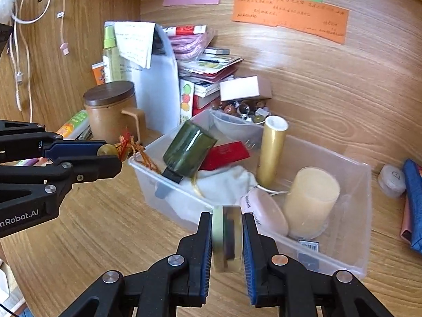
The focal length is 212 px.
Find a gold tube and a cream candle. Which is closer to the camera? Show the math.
Gold tube: at (270, 152), depth: about 24.2 cm
Cream candle: at (309, 202), depth: about 20.1 cm
Depths: 20.1 < 24.2
Closer to the camera: cream candle
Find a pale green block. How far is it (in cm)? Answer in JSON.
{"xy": [226, 238], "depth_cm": 10.0}
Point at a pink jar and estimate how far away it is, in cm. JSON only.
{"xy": [267, 209], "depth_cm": 20.1}
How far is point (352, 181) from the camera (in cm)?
25.5
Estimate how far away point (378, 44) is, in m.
0.233
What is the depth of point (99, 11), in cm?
30.7
